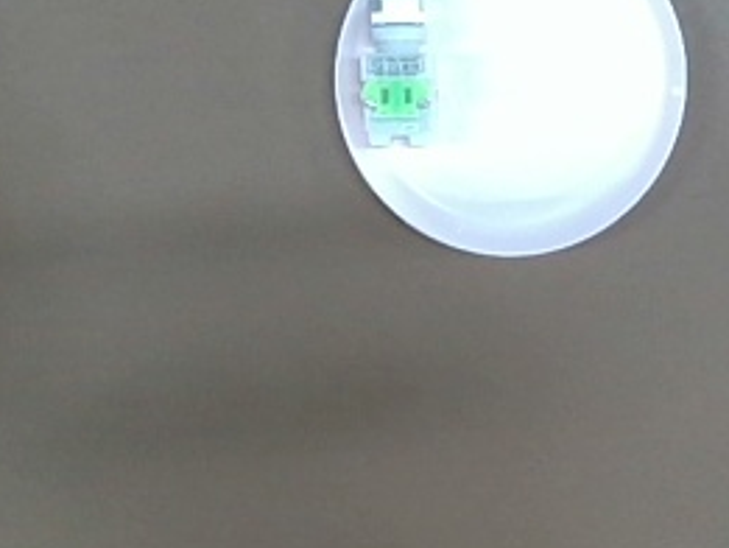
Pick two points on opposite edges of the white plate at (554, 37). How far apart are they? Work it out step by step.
Physical size ≈ 18.4 cm
Opposite edges: (336, 79), (685, 79)
Apparent size = 685 − 336 = 349 px
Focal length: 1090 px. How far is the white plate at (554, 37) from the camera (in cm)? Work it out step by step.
Distance from the camera = focal length × physical size ÷ apparent size = 1090 × 18.4 ÷ 349 = 57.5 cm
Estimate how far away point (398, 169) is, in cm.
58.4
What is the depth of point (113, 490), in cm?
63.0
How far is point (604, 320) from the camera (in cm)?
60.4
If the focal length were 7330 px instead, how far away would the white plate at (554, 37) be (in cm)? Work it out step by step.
Distance from the camera = focal length × physical size ÷ apparent size = 7330 × 18.4 ÷ 349 = 386.5 cm
